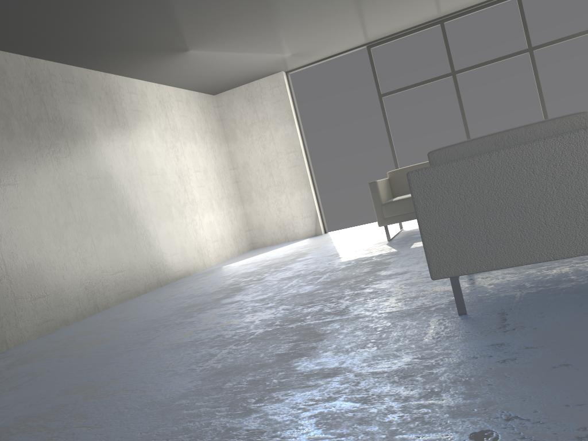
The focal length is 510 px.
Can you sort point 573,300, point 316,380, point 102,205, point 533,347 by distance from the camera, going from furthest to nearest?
1. point 102,205
2. point 573,300
3. point 316,380
4. point 533,347

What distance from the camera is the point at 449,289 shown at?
2.43 meters

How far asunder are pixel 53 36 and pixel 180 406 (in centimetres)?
393

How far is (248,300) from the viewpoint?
3.53m

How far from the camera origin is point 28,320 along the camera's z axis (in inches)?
165

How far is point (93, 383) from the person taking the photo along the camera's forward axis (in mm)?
2322

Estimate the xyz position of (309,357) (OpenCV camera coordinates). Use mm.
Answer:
(60, 519, 1929)

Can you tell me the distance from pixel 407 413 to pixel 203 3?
4208 mm

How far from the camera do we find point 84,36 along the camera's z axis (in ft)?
15.2

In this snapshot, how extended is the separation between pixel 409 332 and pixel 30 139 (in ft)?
13.2

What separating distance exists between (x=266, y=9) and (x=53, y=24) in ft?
6.42

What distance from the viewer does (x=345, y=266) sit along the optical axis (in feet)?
13.1

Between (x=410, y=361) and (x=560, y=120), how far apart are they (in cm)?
102

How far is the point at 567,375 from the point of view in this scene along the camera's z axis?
50.3 inches

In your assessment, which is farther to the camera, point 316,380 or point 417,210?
point 417,210

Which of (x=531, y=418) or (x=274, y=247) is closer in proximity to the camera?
(x=531, y=418)

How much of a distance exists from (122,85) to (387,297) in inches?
181

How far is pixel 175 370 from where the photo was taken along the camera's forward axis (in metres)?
2.20

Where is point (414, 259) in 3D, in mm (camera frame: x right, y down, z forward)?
(826, 270, 3499)

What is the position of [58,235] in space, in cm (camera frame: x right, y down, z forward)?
(-215, 13, 465)

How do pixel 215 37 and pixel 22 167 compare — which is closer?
pixel 22 167

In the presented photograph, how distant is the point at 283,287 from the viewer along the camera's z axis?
3697 mm

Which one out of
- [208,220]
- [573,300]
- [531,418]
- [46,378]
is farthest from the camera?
[208,220]
